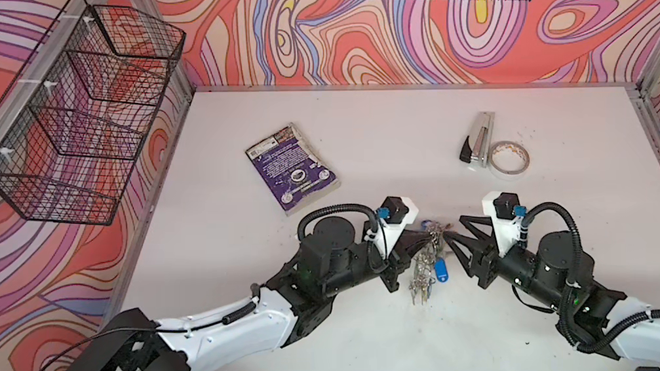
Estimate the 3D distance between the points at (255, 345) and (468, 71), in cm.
88.0
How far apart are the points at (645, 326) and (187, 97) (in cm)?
112.8
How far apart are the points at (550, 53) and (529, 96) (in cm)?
12.1
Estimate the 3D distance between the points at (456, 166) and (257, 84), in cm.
57.6
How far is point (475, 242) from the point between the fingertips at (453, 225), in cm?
7.7
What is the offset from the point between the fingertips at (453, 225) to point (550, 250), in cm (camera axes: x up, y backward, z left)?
-0.3, 15.8, -11.1
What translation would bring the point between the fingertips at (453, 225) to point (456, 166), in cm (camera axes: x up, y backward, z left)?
7.7, -29.2, -4.0
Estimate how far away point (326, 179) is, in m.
1.030
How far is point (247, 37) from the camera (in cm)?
116.1
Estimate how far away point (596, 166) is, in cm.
108.8
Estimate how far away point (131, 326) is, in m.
0.452
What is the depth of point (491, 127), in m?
1.138
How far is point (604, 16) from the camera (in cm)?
114.6
